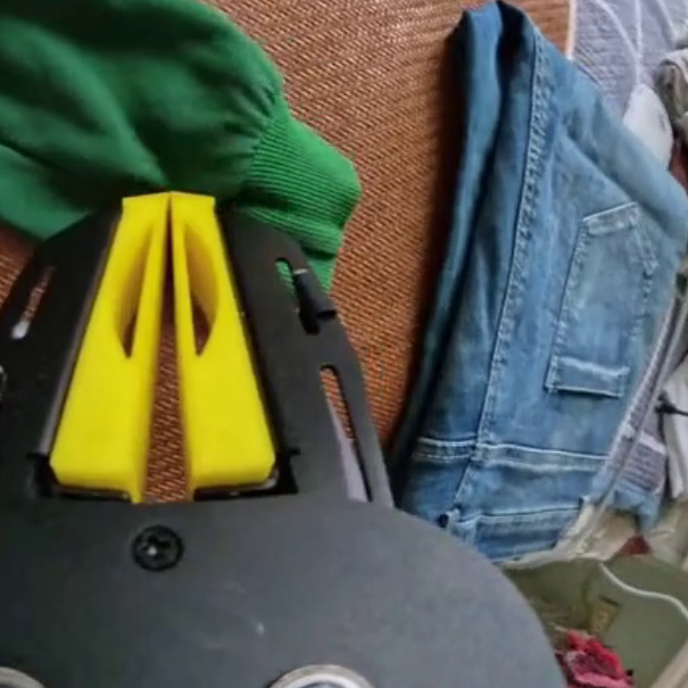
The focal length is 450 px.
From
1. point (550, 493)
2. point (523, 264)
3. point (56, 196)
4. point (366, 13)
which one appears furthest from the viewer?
point (550, 493)

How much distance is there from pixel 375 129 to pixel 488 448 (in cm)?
21.7

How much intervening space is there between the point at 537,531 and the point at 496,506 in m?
0.10

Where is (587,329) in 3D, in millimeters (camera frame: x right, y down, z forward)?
(212, 0, 376)

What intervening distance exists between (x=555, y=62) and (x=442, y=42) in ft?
0.30

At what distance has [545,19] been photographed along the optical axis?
321 millimetres

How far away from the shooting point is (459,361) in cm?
28.6

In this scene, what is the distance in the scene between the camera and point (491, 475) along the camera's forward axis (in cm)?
33.2

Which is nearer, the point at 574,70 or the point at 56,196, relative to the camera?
the point at 56,196

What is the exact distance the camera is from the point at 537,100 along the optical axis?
0.27 m

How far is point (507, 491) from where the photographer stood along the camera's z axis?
1.192ft

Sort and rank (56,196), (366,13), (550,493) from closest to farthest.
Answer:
(56,196), (366,13), (550,493)

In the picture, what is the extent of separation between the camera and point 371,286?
277 mm

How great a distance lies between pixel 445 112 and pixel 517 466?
0.26m

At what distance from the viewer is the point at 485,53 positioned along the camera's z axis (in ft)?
0.85

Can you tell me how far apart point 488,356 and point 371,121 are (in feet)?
0.54

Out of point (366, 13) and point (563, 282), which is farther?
point (563, 282)

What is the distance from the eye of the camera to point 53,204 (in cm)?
16.8

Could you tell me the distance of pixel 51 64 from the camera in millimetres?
139

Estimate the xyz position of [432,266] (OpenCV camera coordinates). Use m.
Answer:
(0.060, -0.049, 0.300)

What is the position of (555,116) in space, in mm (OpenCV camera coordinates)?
(163, -146, 286)

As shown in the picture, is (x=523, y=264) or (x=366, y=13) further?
(x=523, y=264)

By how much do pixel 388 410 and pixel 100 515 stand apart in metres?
0.27
